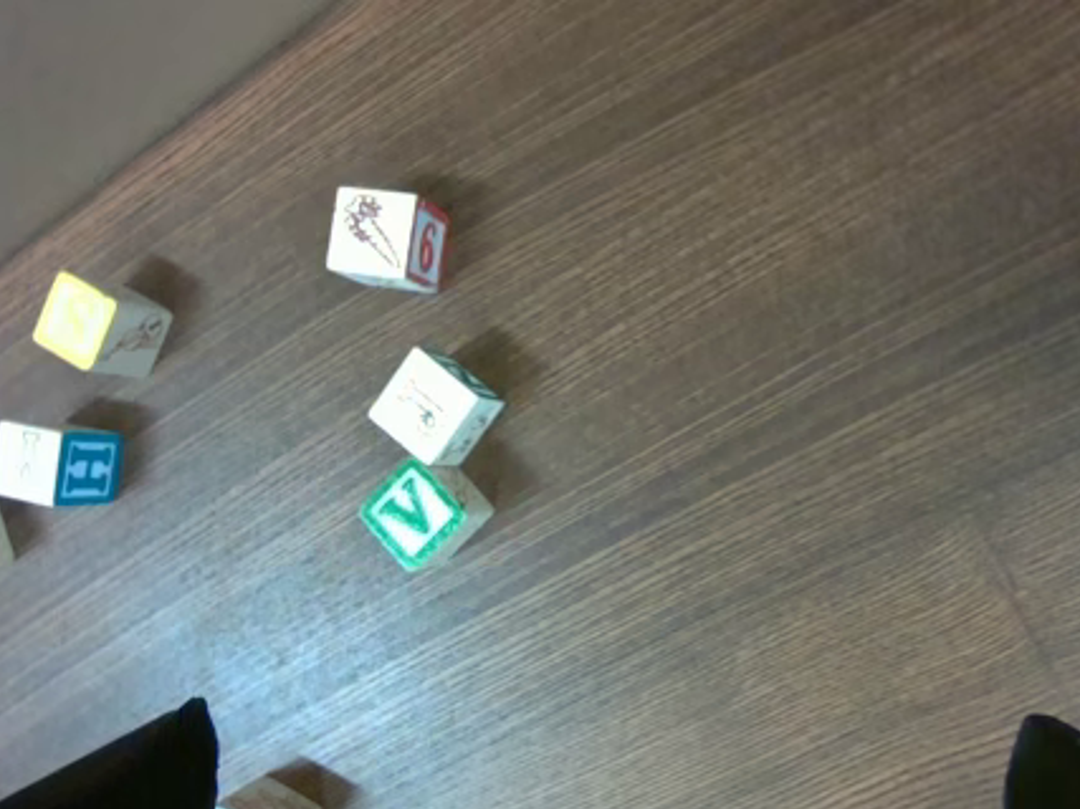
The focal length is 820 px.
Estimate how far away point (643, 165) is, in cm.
29.5
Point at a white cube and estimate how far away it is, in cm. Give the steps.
Location: (436, 408)
Edges: (394, 378), (476, 441)
Span in the image = √((476 - 394)² + (441 - 378)²) = 103 px
Physical span ≈ 3.6 cm
Depth = focal length · physical span / span in the image = 820 · 3.6 / 103 = 28.7 cm
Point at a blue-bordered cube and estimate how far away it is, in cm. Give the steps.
Location: (54, 466)
Edges: (53, 507), (60, 431)
Span in the image = √((60 - 53)² + (507 - 431)²) = 76 px
Physical span ≈ 2.9 cm
Depth = focal length · physical span / span in the image = 820 · 2.9 / 76 = 31.3 cm
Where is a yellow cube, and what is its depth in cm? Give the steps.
Location: (104, 327)
Edges: (86, 370), (116, 290)
Span in the image = √((116 - 86)² + (370 - 290)²) = 85 px
Physical span ≈ 3.3 cm
Depth = focal length · physical span / span in the image = 820 · 3.3 / 85 = 31.8 cm
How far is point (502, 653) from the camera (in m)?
0.31
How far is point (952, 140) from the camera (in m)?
0.27
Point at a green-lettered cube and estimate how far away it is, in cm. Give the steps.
Location: (426, 509)
Edges: (385, 547), (464, 476)
Span in the image = √((464 - 385)² + (547 - 476)²) = 106 px
Physical span ≈ 3.6 cm
Depth = focal length · physical span / span in the image = 820 · 3.6 / 106 = 27.8 cm
